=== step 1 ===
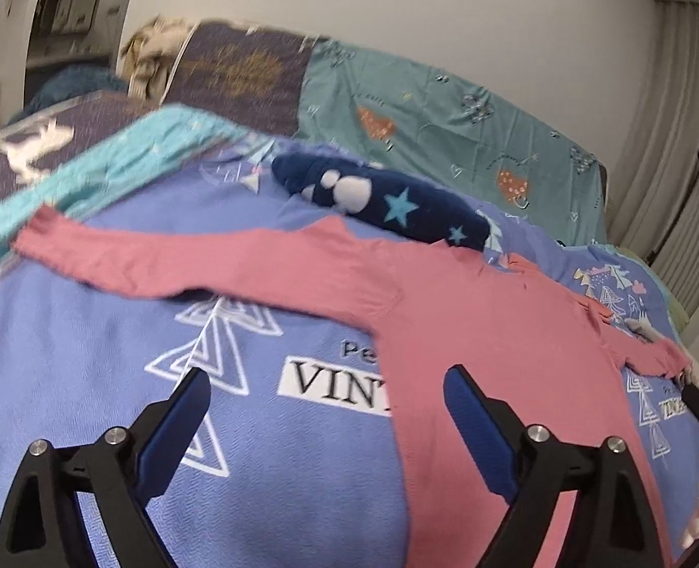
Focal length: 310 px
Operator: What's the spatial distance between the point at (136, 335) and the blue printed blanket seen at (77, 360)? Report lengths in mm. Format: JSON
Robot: {"value_mm": 56}
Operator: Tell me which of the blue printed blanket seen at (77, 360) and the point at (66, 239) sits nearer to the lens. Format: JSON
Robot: {"value": "blue printed blanket seen at (77, 360)"}
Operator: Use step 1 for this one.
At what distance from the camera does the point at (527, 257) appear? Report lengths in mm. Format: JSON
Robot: {"value_mm": 750}
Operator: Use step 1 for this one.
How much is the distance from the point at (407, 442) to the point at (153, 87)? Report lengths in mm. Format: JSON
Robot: {"value_mm": 1369}
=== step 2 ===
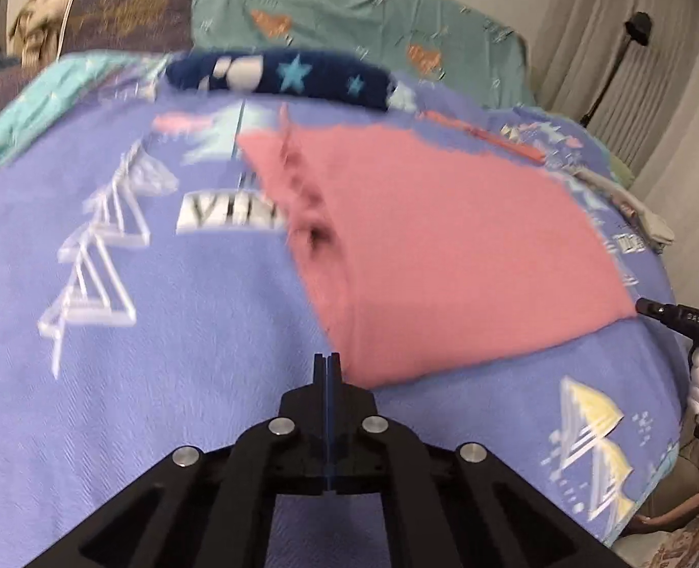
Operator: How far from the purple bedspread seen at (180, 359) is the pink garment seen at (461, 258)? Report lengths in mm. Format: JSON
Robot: {"value_mm": 195}
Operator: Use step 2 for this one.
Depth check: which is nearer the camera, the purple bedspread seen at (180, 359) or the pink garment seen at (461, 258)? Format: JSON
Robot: {"value": "purple bedspread"}
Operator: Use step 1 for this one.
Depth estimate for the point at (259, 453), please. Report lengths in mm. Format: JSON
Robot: {"value_mm": 160}
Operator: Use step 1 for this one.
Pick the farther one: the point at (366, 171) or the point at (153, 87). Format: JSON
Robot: {"value": "point at (153, 87)"}
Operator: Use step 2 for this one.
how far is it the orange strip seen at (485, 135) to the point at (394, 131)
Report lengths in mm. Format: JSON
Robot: {"value_mm": 247}
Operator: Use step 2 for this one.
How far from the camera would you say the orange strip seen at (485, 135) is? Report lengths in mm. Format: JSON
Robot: {"value_mm": 483}
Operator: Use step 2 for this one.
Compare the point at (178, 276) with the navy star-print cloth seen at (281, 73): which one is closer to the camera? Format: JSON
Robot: {"value": "point at (178, 276)"}
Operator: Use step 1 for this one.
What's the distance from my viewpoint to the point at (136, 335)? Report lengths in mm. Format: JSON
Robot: {"value_mm": 203}
